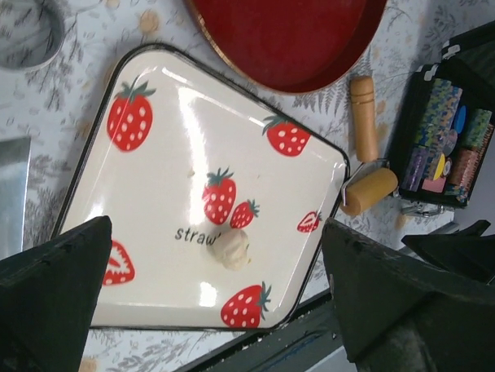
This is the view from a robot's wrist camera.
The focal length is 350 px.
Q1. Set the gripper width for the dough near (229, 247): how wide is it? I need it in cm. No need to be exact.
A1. 4 cm

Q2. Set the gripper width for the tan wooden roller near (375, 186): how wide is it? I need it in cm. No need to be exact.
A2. 4 cm

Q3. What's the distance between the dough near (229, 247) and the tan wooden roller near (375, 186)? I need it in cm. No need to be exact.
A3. 26 cm

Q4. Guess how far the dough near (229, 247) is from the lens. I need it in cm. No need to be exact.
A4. 38 cm

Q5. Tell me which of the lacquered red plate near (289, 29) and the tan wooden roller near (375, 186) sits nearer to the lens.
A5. The lacquered red plate

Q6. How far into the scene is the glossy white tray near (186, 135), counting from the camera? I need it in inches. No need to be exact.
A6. 13 in

